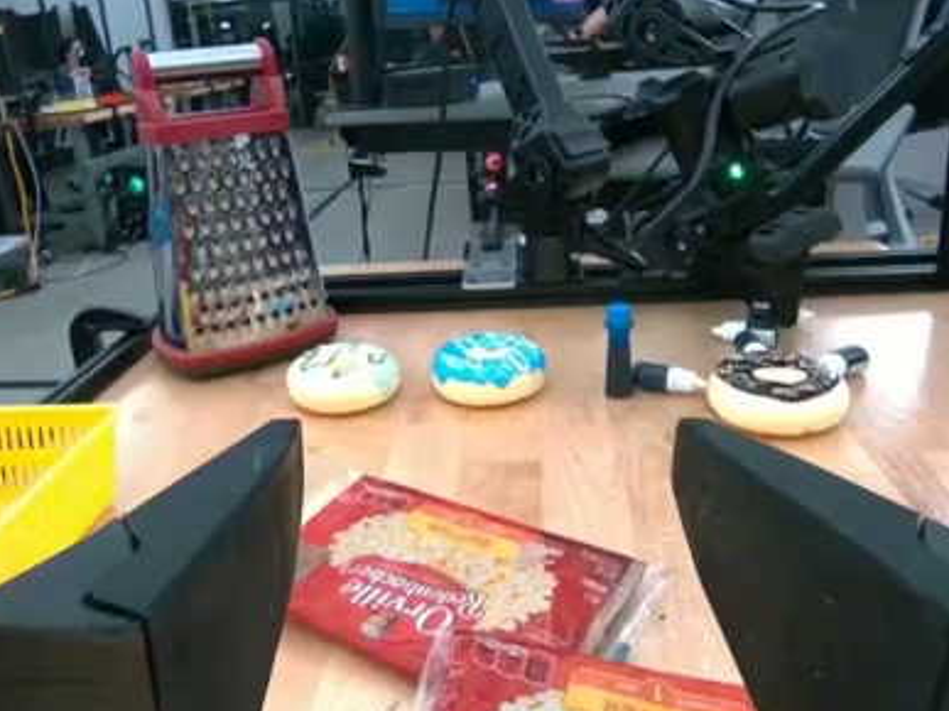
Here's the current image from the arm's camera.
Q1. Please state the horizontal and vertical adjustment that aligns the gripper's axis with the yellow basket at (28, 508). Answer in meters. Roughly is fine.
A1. It's 0.19 meters left and 0.16 meters down in the gripper's frame.

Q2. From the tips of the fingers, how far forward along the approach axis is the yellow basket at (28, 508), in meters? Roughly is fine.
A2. Roughly 0.22 meters ahead of the tips.

